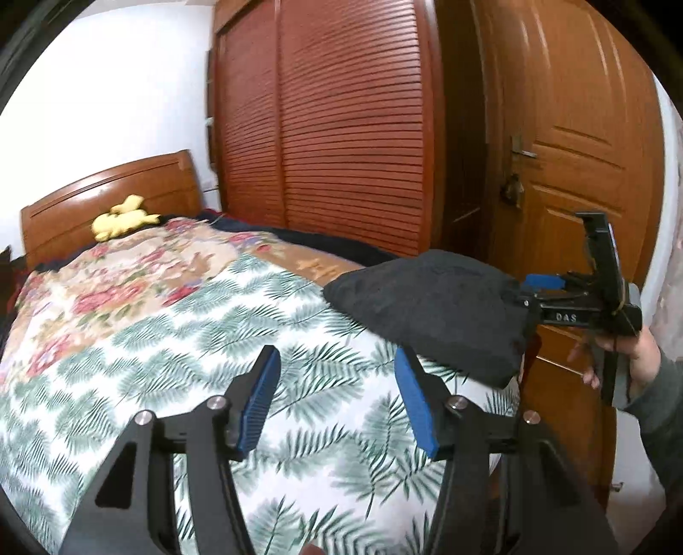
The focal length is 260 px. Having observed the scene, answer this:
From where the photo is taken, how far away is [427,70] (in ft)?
1.583

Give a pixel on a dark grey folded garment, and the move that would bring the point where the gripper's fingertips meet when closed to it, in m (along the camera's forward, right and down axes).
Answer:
(431, 308), offset (0.257, 0.143, 0.002)

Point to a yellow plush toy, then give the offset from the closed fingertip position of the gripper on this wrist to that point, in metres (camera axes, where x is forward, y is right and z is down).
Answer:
[124,222], offset (1.049, -1.324, -0.414)

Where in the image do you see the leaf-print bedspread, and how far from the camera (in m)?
(192, 363), 0.436 m

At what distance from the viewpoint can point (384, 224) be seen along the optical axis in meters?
0.811

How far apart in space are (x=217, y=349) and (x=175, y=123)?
192.7cm

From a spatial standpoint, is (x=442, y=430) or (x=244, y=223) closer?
(x=442, y=430)

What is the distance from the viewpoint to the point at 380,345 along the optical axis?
437 mm

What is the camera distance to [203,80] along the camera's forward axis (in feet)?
4.619

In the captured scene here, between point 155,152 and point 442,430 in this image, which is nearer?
point 442,430

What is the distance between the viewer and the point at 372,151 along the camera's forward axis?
73.3 centimetres

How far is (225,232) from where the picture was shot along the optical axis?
1126 mm

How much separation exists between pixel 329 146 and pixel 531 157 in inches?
32.84

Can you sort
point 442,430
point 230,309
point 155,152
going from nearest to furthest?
1. point 442,430
2. point 230,309
3. point 155,152

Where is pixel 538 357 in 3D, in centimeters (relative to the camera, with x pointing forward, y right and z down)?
(103.9, 104.7, 38.5)

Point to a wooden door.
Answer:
[576, 171]

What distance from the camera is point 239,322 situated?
1.790ft

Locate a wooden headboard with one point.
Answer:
(107, 197)

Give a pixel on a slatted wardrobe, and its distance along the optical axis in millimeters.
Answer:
[342,128], 768 millimeters

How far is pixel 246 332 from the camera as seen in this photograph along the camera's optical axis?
51.8 cm

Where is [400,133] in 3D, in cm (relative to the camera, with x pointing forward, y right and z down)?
(64.6, 17.5, -42.9)

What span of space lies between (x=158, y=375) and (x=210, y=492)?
19.32 inches
